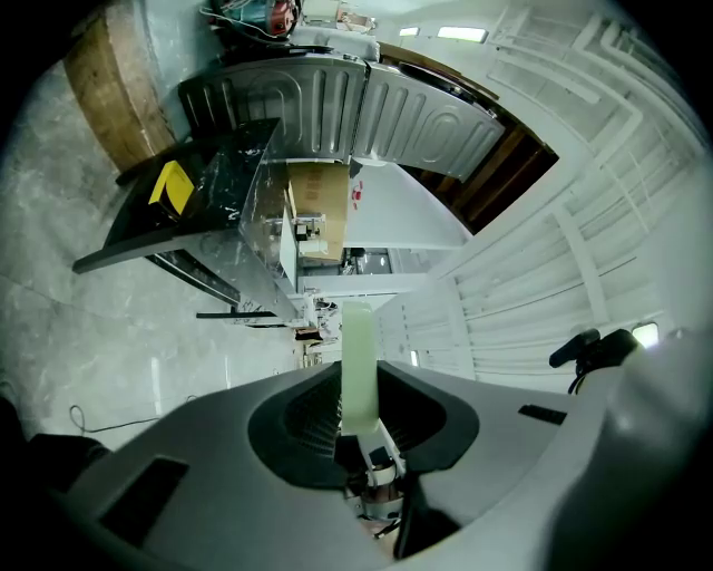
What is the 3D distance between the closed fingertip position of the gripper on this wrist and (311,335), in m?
5.421

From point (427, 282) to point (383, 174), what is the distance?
181.7 cm

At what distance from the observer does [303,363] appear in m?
5.106

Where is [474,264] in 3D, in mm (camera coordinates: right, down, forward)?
(1516, -225, 1930)

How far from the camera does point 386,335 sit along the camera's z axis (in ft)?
17.585

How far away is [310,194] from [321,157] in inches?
9.55

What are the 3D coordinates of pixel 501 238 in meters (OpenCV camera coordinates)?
(1.468, -0.448, 1.375)

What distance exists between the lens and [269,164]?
1.241 ft

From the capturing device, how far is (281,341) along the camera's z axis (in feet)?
11.201

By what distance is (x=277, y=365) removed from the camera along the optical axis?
2970 mm

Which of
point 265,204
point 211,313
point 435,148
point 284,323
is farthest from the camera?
point 284,323

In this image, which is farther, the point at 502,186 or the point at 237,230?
the point at 502,186

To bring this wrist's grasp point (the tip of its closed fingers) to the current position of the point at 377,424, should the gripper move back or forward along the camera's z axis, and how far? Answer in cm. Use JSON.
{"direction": "back", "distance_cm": 2.6}

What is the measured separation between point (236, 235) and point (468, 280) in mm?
2660

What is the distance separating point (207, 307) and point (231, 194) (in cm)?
139.5

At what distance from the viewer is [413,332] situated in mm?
3776

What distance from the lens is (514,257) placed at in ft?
4.784

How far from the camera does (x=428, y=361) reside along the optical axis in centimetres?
315.6

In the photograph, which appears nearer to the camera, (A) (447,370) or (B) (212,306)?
(B) (212,306)

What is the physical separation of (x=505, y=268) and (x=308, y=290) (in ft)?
7.701

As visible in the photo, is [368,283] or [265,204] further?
[368,283]

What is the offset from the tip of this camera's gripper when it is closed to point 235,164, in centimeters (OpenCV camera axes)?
(-29.8, -33.5, 19.2)

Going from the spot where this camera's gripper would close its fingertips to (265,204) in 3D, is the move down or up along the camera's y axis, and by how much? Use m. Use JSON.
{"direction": "up", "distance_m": 0.257}

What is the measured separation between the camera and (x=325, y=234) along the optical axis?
1.103 meters

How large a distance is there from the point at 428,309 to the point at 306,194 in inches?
120.09

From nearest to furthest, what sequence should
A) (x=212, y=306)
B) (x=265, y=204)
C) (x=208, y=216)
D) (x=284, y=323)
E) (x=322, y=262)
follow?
1. (x=208, y=216)
2. (x=265, y=204)
3. (x=212, y=306)
4. (x=284, y=323)
5. (x=322, y=262)

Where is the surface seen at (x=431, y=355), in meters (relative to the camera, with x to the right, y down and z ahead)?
(1.491, 1.460, 3.060)
